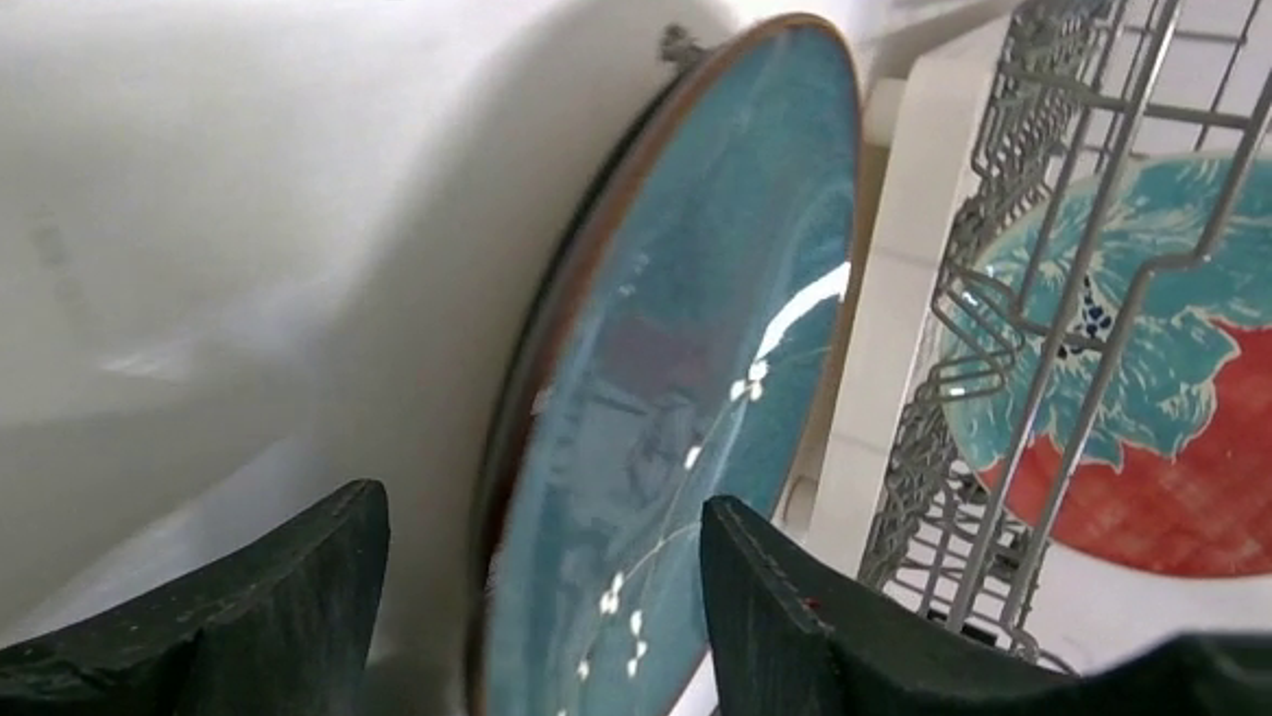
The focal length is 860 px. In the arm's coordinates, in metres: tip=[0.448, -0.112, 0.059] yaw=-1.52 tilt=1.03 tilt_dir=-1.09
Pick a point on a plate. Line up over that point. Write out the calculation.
Plate: at (708, 278)
Where the gripper would land: (359, 433)
Error right in the picture ≈ 0.114 m
Error up in the picture ≈ 0.001 m
Picture right, in the arm's axes = (cos(yaw), sin(yaw)) = (cos(-1.52), sin(-1.52)) = (0.051, -0.999)
Picture up, in the arm's axes = (-sin(yaw), cos(yaw)) = (0.999, 0.051)
Move = error right × picture right + error up × picture up = 0.114 × (0.051, -0.999) + 0.001 × (0.999, 0.051) = (0.007, -0.114) m
New position = tip + move = (0.448, -0.112) + (0.007, -0.114) = (0.455, -0.226) m
Distance to move = √(0.007² + (-0.114)²) = 0.114 m
Lined up already (within 0.02 m)? 0.114 ≥ 0.02, so no
